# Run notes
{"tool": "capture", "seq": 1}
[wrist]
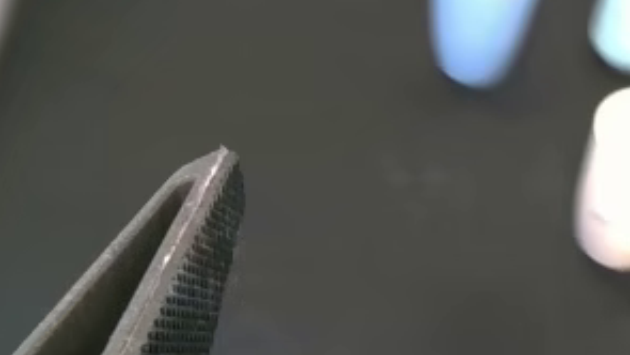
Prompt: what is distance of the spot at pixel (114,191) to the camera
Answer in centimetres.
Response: 50.2 centimeters or so.

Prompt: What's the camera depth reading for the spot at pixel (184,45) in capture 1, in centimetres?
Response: 59.5 centimeters or so.

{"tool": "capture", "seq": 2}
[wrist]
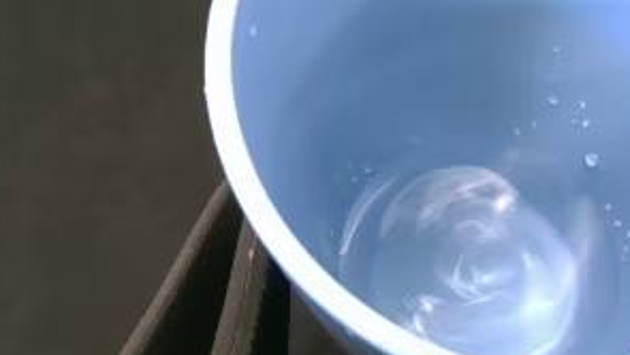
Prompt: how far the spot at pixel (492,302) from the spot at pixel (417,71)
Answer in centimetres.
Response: About 5.5 centimeters apart.

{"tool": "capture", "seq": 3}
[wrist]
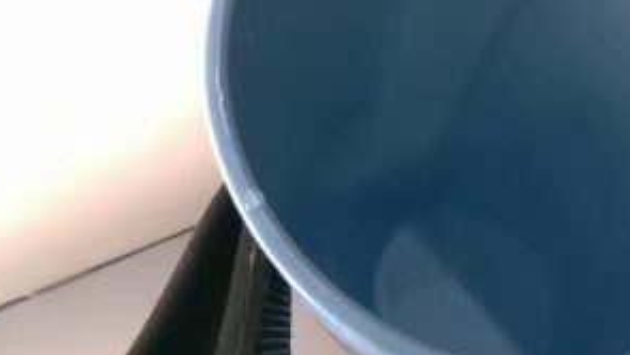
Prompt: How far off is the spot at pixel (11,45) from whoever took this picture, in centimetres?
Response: Approximately 46.2 centimeters.

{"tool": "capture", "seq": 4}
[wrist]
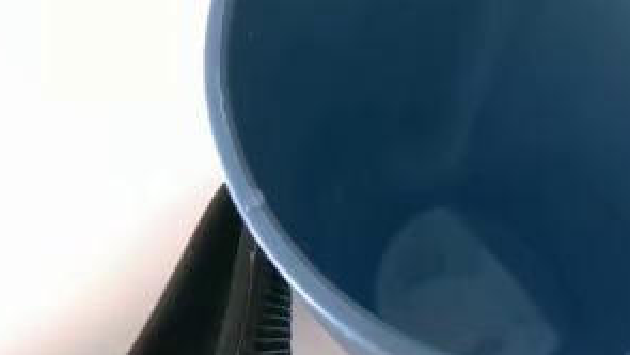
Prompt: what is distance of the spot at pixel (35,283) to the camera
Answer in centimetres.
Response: Around 54.5 centimeters.

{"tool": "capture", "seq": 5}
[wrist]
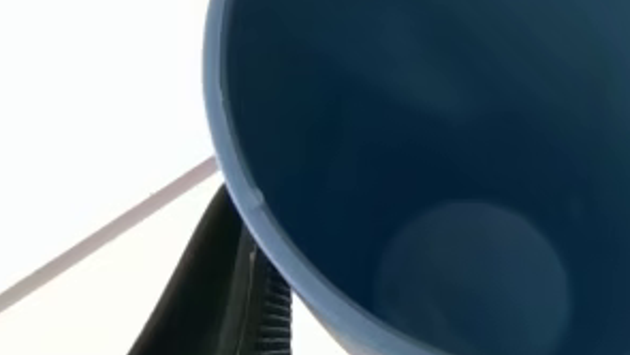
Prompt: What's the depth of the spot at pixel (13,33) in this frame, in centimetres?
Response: Depth: 51.4 centimeters.

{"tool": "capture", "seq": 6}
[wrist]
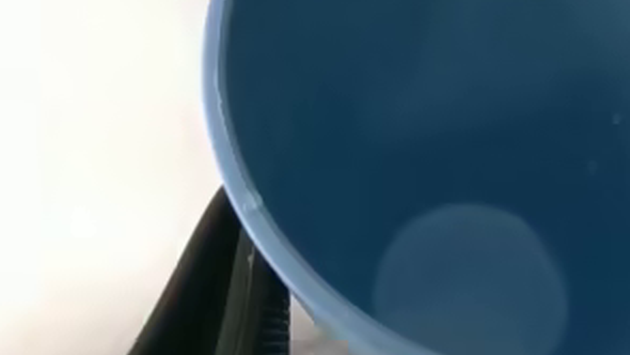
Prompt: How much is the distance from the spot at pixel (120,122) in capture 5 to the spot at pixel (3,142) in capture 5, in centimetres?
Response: Roughly 8.0 centimeters in a straight line.

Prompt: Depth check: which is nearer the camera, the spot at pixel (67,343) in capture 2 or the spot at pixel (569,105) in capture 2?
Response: The closer one is the spot at pixel (569,105) in capture 2.

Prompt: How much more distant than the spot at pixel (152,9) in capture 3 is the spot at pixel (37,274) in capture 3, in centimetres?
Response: My estimate is 11.0 centimeters.

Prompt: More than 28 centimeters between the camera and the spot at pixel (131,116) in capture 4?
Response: yep

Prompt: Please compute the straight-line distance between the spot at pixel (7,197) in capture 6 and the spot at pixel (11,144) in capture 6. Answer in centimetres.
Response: Best guess: 3.5 centimeters.

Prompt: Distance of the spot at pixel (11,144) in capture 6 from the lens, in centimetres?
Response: Maybe 38.1 centimeters.

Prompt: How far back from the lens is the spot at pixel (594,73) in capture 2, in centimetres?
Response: 12.6 centimeters from the camera.

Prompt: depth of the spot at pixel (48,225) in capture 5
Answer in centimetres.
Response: 55.7 centimeters or so.

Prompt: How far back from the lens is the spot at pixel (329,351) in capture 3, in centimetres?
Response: Maybe 56.2 centimeters.

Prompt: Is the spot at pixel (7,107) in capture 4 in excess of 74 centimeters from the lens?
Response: nope

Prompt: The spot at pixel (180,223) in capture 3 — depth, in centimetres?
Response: 63.8 centimeters.

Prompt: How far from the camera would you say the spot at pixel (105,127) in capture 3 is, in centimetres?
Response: Approximately 53.5 centimeters.

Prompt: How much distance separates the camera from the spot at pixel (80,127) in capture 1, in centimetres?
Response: About 54.3 centimeters.

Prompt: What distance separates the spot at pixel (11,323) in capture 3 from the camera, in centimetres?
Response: The spot at pixel (11,323) in capture 3 sits about 58.9 centimeters away.

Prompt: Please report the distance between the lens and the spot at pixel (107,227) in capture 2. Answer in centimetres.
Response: Around 22.5 centimeters.

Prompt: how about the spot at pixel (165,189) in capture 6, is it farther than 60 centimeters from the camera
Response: nope

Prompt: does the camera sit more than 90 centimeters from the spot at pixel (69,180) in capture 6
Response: nope

